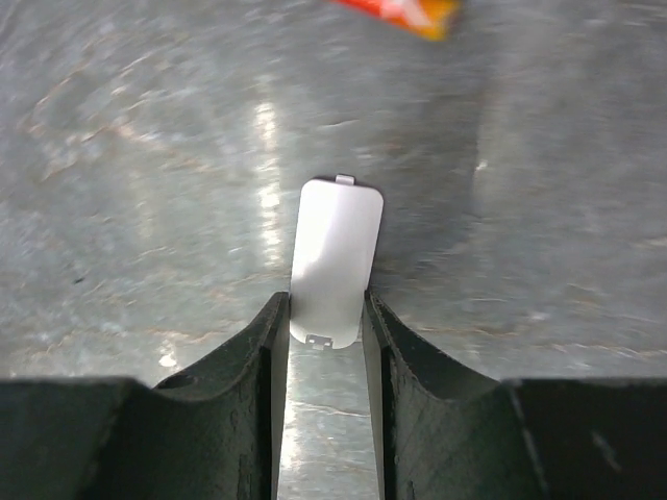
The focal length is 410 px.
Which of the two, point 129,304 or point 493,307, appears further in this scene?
point 129,304

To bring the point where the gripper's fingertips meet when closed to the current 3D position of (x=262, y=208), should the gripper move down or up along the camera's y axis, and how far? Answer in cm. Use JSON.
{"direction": "up", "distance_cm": 3.3}

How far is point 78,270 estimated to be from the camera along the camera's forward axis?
0.575 ft

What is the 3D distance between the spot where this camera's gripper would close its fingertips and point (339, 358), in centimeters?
3.1

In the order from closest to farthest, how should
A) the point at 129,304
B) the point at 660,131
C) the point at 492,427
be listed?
1. the point at 492,427
2. the point at 660,131
3. the point at 129,304

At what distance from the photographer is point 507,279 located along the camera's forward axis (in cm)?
13.8

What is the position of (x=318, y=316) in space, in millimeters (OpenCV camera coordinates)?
(-5, 24, 149)

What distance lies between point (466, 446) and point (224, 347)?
0.064m

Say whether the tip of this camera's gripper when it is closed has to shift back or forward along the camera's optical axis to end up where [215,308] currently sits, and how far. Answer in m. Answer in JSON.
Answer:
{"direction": "forward", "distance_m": 0.019}

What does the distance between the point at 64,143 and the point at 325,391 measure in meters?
0.142

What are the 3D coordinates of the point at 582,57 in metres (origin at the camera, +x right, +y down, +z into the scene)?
(0.067, -0.052, 0.108)

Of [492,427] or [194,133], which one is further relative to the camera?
[194,133]

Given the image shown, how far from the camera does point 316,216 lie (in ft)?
0.449

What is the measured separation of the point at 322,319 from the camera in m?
0.149

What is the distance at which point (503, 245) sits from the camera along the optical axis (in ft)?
0.437

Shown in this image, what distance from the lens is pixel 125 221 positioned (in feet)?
0.524

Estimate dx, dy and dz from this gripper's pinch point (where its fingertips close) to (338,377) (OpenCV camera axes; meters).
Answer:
(0.005, 0.035, 0.021)

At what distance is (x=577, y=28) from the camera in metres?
0.106

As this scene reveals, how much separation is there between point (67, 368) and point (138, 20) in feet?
0.554

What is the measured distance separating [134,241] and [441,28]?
0.438 feet

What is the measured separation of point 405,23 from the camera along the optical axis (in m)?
0.106

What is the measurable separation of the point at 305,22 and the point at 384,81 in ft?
0.093

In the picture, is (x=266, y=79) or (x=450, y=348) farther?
(x=450, y=348)

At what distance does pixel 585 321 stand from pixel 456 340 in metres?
0.043

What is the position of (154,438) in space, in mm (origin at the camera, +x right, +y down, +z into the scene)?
(-17, 18, 38)

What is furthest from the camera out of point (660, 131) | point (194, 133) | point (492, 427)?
point (194, 133)

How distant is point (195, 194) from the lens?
0.148 metres
